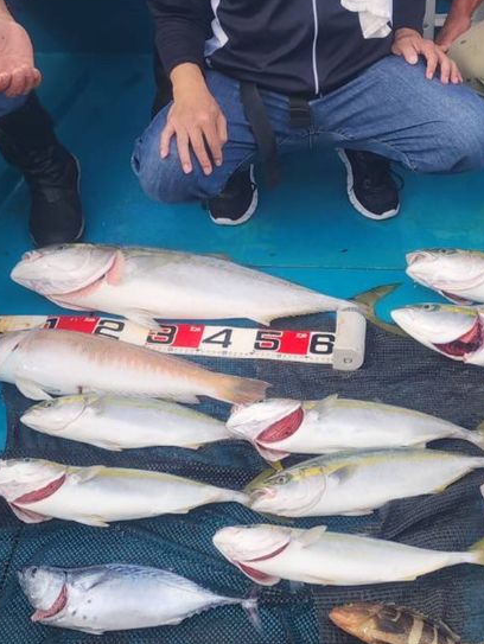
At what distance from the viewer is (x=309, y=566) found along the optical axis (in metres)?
2.13

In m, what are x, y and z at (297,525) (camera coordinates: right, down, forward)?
(0.14, 0.49, 2.32)

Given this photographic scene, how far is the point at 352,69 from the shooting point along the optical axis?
274 centimetres

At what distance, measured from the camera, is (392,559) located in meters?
2.14

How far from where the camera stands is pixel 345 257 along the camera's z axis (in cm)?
297

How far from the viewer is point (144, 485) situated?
2317mm

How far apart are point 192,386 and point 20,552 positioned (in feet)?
1.92

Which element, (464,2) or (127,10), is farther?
(127,10)

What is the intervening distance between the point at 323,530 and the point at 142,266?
1001mm

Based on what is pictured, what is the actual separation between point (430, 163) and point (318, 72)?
0.46 meters

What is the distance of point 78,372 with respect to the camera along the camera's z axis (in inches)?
101

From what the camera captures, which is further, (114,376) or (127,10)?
(127,10)

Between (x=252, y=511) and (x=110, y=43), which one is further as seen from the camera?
(x=110, y=43)

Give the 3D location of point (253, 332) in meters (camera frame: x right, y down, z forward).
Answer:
(0.04, 0.03, 2.76)

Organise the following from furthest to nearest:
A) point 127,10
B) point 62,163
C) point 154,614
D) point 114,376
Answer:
1. point 127,10
2. point 62,163
3. point 114,376
4. point 154,614

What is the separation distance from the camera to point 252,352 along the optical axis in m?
2.71

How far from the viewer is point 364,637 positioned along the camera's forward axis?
80.9 inches

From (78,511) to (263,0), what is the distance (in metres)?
1.52

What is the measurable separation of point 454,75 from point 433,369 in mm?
917

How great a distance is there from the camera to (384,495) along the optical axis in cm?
228

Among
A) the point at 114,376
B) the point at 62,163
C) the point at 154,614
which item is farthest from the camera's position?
the point at 62,163

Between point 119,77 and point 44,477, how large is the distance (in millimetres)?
2067

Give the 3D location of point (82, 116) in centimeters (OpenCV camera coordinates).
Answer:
(-64, -84, 366)
